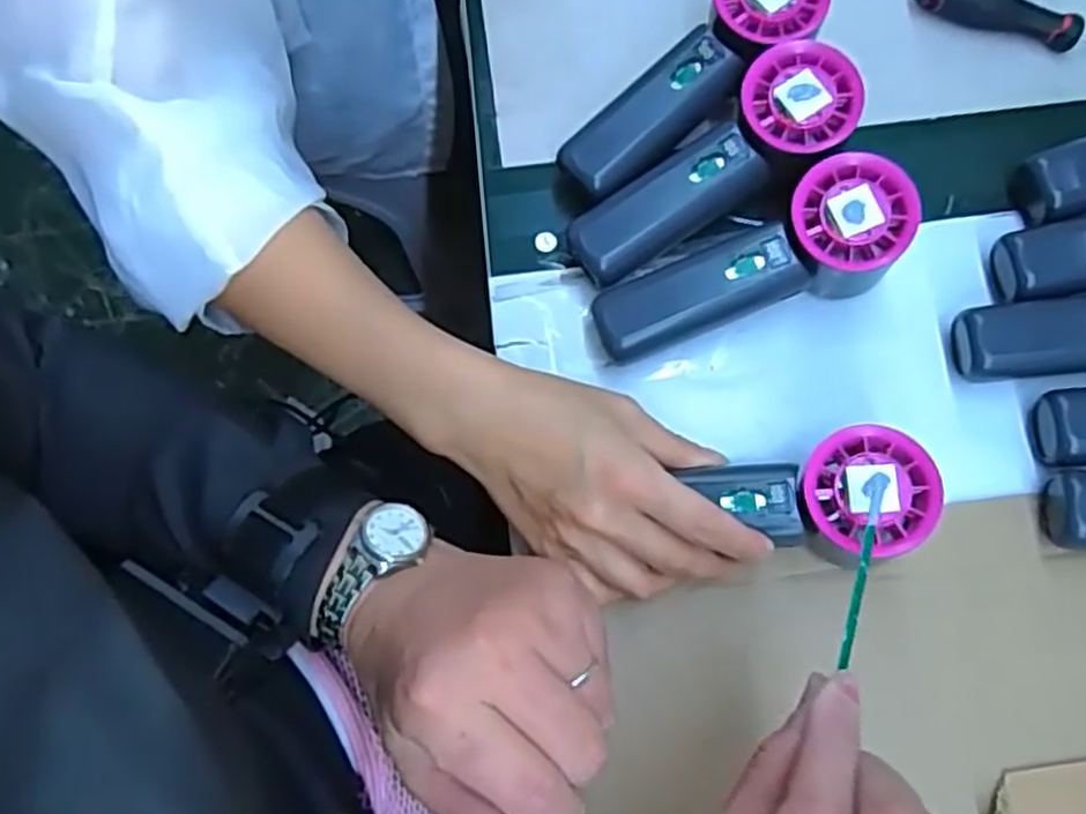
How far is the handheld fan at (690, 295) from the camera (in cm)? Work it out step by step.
Opposite edges: (615, 362), (914, 184)
Actual size ≈ 16.9 cm
Size in the image = √((914 - 615)² + (362 - 184)²) = 348 px
Focal length ≈ 810 px
Depth = focal length × actual size / size in the image = 810 × 16.9 / 348 = 39.3 cm
